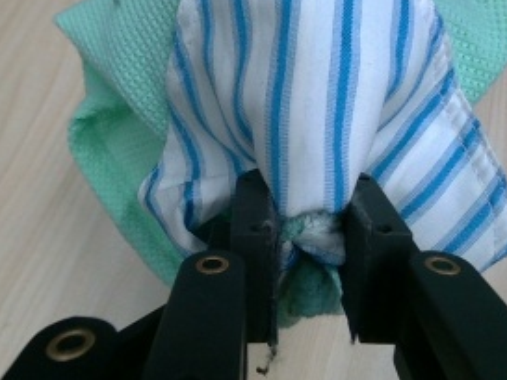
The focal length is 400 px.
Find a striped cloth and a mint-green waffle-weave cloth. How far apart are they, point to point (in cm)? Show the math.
Striped cloth: at (314, 93), depth ≈ 8.3 cm
Mint-green waffle-weave cloth: at (127, 30), depth ≈ 10.0 cm
Difference in the image plane ≈ 4.9 cm
Depth difference = 10.0 − 8.3 = 1.7 cm
Straight-line distance = √(difference in the image plane² + depth difference²) = √(4.9² + 1.7²) = 5.2 cm
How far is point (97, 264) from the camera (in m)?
0.216
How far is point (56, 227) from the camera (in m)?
0.221
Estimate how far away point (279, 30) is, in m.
0.082
